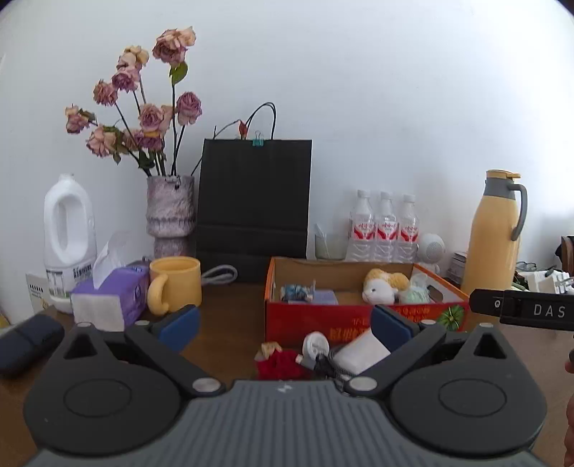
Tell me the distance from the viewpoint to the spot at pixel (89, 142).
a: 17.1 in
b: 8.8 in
a
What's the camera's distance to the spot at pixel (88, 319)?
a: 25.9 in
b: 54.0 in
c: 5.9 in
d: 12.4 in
d
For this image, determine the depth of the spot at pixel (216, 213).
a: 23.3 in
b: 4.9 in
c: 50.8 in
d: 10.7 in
a
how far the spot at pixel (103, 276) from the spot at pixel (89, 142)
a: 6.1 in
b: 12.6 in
b
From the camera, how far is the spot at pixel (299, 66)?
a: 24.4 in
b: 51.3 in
a
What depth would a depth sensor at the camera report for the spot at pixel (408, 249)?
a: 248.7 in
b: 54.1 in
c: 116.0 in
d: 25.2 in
d
